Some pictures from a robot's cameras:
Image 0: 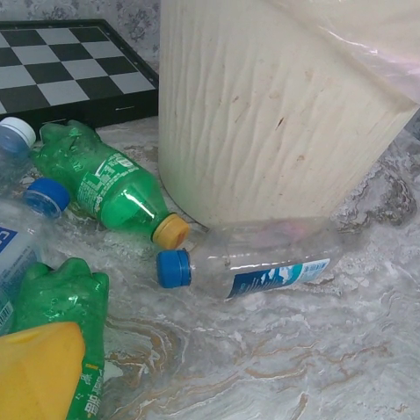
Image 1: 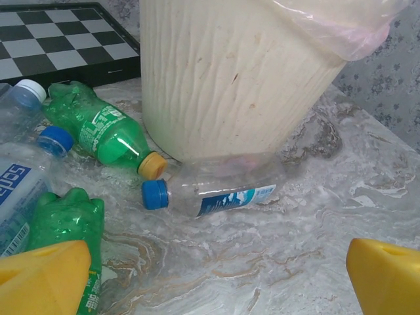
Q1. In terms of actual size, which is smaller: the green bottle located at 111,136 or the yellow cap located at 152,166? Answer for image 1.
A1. yellow cap

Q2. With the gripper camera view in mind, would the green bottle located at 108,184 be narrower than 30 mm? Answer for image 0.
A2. No.

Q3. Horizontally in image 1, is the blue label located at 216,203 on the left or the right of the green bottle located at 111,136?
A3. right

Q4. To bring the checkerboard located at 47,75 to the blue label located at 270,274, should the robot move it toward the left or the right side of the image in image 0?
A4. right

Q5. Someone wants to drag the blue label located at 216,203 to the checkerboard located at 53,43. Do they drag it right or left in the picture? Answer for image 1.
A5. left

